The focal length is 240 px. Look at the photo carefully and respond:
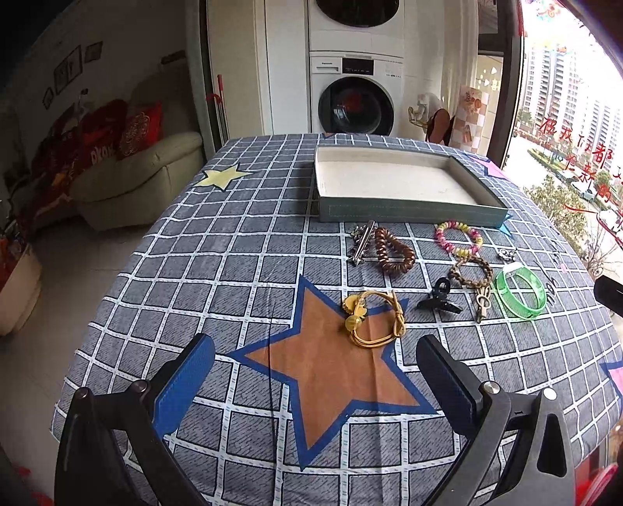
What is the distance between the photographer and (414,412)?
14.0 cm

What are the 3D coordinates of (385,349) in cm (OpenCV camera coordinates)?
(5.7, 6.6, 17.7)

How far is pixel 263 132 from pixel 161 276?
47.88 inches

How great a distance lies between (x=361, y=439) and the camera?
0.130 metres

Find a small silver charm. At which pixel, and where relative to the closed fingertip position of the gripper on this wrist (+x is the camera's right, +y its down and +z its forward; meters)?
(506, 255), offset (0.256, -0.049, 0.113)

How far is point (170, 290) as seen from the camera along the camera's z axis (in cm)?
22.4

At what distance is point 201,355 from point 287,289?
0.133 m

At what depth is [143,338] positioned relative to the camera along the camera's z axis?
0.182 m

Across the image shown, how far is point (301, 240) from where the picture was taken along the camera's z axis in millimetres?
271

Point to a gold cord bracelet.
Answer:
(374, 319)

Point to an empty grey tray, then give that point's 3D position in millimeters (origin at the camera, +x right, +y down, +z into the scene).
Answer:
(409,213), at (120, -66, 282)

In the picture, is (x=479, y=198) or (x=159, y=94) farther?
(x=159, y=94)

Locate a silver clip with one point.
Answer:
(362,243)

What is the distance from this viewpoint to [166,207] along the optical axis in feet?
3.405

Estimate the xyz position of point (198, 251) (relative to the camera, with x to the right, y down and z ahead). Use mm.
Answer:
(-138, -18, 265)

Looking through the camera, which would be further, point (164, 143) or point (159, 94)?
point (159, 94)

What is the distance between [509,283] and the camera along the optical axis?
216mm

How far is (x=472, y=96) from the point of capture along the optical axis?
2.492 ft

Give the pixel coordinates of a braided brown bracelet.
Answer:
(471,276)

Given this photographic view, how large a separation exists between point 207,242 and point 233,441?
0.732ft

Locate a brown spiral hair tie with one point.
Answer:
(393, 249)

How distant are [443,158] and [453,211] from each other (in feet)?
0.738

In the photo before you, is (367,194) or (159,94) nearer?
(367,194)
